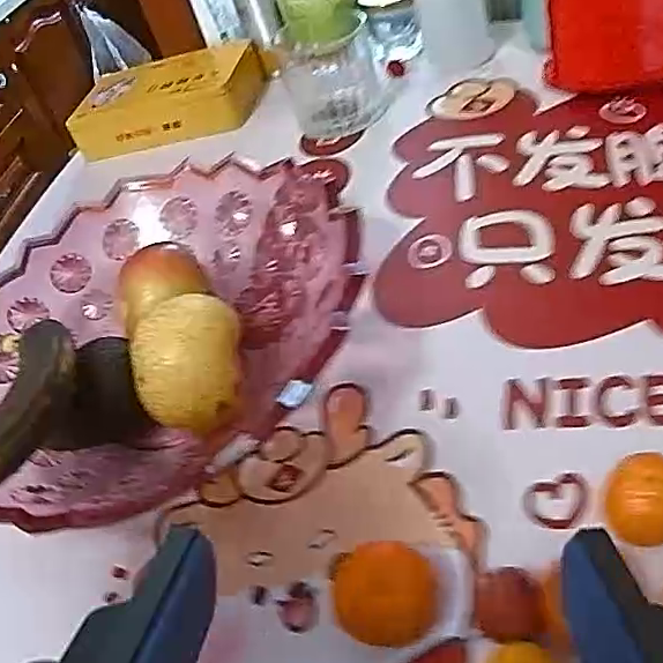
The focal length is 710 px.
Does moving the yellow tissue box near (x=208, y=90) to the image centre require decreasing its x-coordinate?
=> no
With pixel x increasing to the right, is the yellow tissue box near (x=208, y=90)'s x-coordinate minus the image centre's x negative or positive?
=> negative
